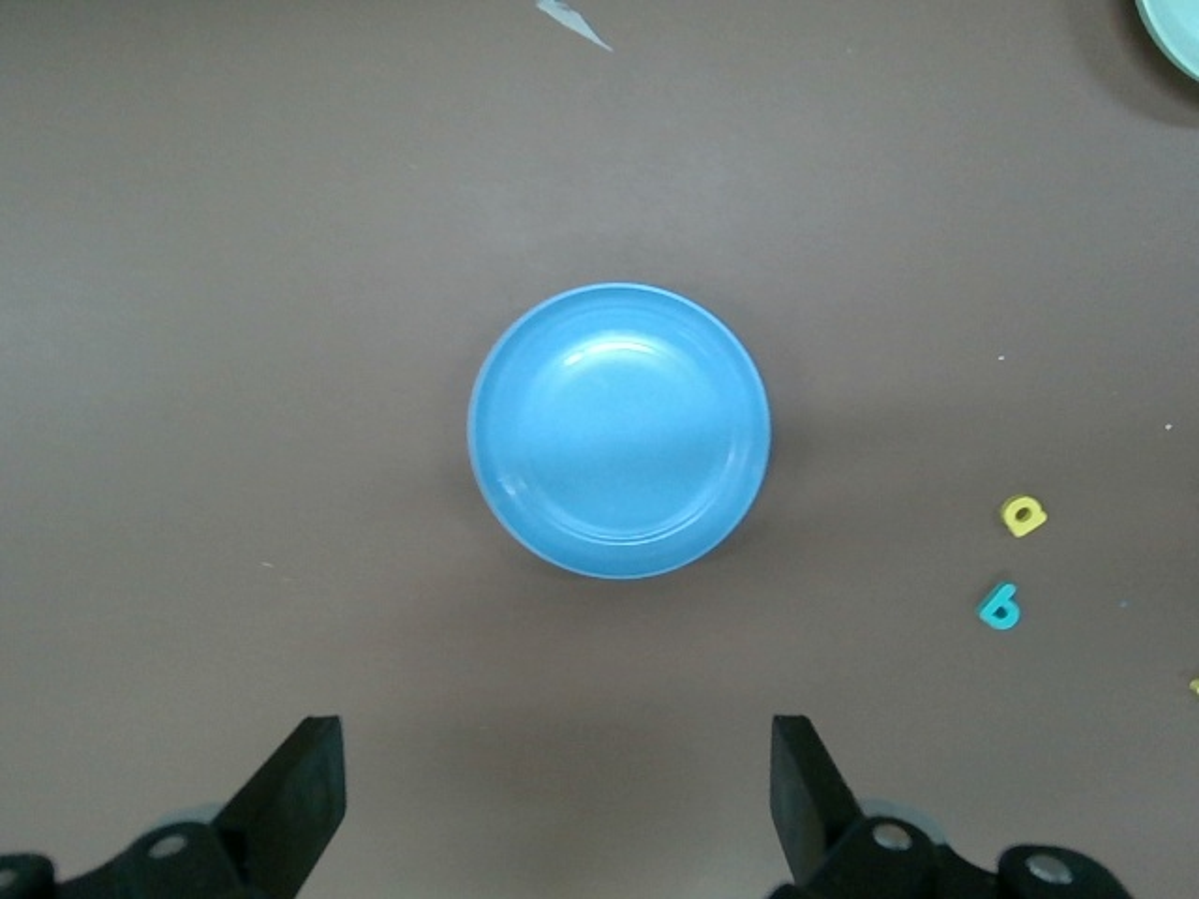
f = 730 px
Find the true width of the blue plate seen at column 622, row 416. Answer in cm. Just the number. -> 19.9
